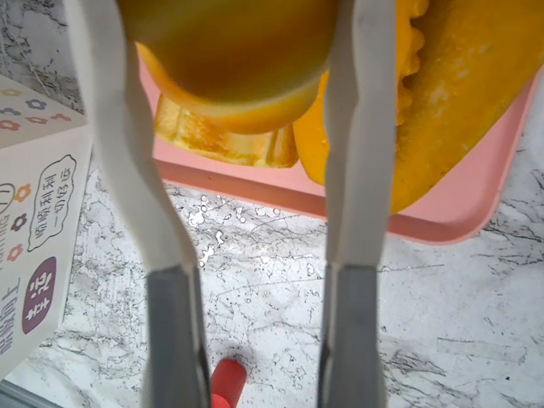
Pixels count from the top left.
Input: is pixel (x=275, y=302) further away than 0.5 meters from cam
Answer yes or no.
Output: no
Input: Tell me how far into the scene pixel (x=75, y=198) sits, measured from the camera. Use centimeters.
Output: It's roughly 32.8 centimeters from the lens.
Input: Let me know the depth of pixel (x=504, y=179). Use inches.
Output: Depth: 9.0 inches.
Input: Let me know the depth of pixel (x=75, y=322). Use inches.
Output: The depth is 15.3 inches.
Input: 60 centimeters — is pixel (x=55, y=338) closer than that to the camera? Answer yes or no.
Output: yes
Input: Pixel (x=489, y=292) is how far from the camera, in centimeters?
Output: 26.9 centimeters or so.
